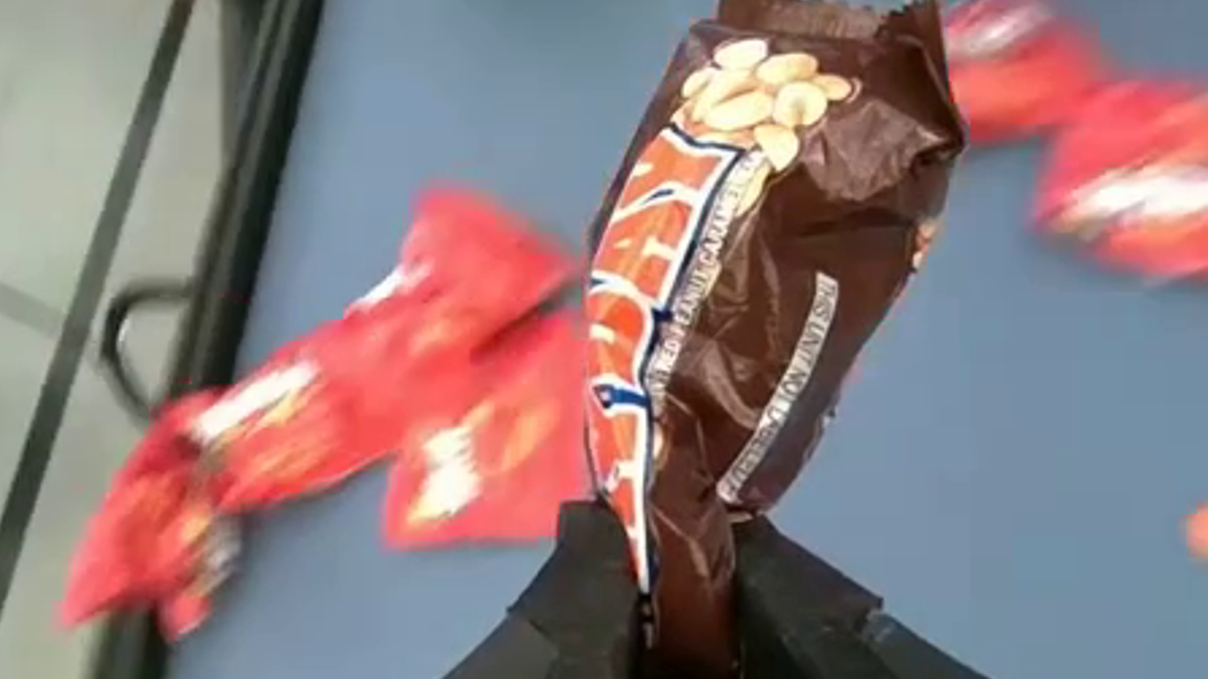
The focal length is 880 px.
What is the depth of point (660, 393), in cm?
8.9
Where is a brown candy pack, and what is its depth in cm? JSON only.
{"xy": [763, 228], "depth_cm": 8.6}
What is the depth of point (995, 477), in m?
0.27
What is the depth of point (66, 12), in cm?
220.5
